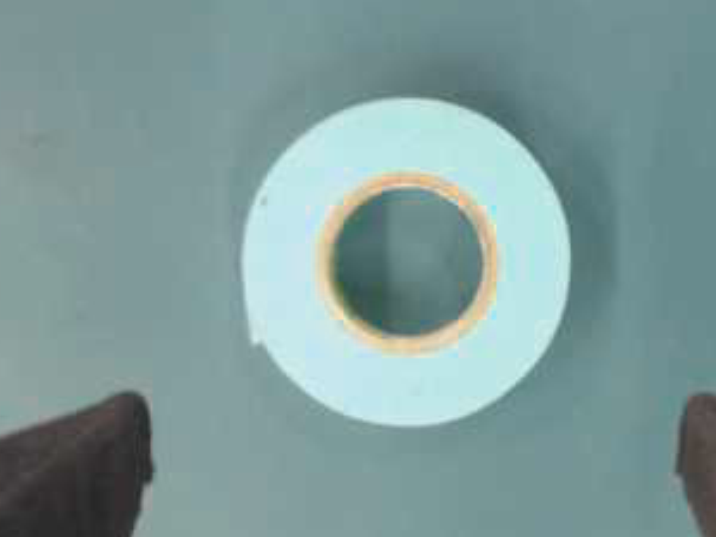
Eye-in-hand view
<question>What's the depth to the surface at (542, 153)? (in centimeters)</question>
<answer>26.1 cm.</answer>
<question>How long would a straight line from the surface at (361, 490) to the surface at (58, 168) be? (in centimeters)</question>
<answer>7.6 cm.</answer>
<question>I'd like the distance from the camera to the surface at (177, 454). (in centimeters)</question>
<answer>26.8 cm.</answer>
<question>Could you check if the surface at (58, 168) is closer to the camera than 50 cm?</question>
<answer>Yes.</answer>
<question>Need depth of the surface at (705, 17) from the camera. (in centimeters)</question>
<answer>25.9 cm.</answer>
